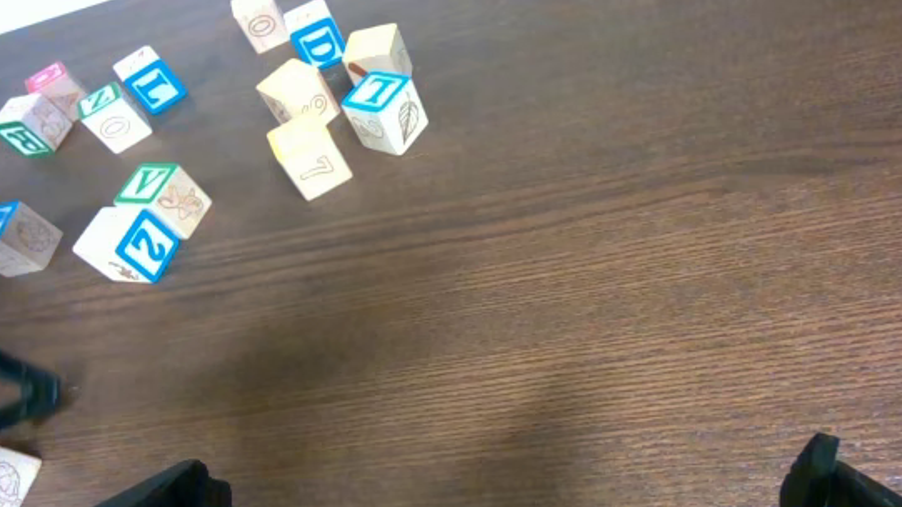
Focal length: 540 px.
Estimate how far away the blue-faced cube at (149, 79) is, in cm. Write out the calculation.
True size ≈ 3.2 cm
Edges: (132, 94), (167, 66)
Apparent size = sqrt((167 - 132)^2 + (94 - 66)^2) = 45 px
Depth = focal length * true size / apparent size = 540 * 3.2 / 45 = 38.4 cm
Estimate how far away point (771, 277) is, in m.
0.211
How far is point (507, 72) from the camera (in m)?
0.323
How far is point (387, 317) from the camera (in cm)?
24.5
